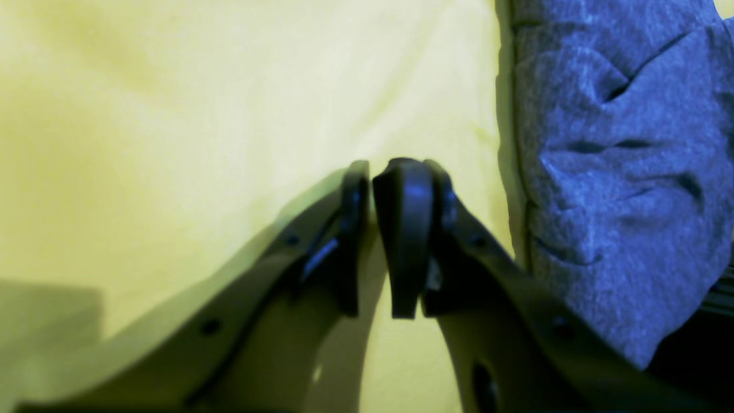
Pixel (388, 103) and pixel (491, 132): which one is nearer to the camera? pixel (388, 103)
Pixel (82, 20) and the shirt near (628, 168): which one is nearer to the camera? pixel (82, 20)
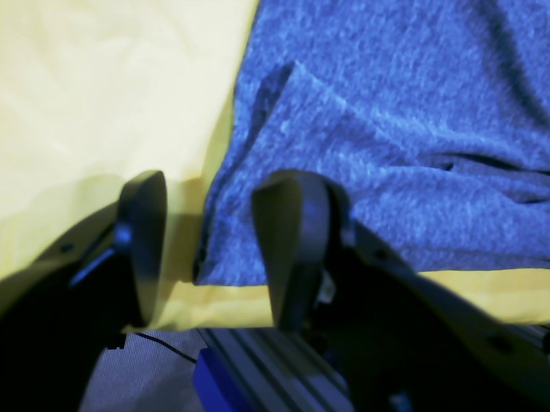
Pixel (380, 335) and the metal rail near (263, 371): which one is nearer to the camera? pixel (380, 335)
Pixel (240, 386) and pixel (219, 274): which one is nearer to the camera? pixel (219, 274)
